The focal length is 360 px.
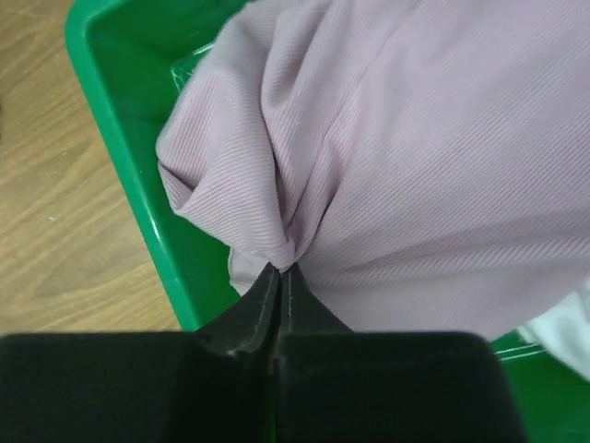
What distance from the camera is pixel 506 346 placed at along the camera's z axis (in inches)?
7.70

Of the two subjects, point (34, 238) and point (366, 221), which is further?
point (34, 238)

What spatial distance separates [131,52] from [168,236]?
91 millimetres

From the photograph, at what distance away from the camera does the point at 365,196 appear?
13.9 centimetres

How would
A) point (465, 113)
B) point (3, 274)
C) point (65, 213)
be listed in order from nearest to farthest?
point (465, 113), point (65, 213), point (3, 274)

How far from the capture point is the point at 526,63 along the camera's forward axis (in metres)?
0.131

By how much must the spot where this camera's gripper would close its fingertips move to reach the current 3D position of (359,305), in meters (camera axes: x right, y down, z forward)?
(0.033, 0.015, 0.006)

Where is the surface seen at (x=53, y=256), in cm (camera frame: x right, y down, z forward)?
(-17.0, 2.3, 24.9)

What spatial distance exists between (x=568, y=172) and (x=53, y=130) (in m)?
0.279

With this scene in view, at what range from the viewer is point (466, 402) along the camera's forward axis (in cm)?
3.0

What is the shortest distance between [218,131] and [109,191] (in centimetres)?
12.6

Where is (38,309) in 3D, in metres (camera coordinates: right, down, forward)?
(-0.189, 0.063, 0.260)

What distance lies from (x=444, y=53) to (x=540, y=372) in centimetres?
17.3

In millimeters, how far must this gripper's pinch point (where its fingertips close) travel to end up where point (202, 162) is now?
58

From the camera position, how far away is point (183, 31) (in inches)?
6.99

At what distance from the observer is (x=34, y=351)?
0.033 meters

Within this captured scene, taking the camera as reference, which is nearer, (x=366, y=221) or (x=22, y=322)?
(x=366, y=221)

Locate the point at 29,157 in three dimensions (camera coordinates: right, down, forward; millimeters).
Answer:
(-180, -44, 239)

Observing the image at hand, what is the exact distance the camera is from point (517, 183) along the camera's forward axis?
132 mm

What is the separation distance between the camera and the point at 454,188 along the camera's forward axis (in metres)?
0.135

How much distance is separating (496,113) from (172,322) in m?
0.217

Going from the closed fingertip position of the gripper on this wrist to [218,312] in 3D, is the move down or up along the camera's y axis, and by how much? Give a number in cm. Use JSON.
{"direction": "down", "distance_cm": 2.4}

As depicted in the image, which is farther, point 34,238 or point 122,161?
point 34,238

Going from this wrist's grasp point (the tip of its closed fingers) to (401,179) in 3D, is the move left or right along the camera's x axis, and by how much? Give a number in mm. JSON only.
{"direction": "right", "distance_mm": 45}

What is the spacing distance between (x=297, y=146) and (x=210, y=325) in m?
0.076

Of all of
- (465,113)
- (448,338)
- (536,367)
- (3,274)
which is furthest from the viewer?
(3,274)

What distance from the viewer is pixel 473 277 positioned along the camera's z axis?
0.149 meters
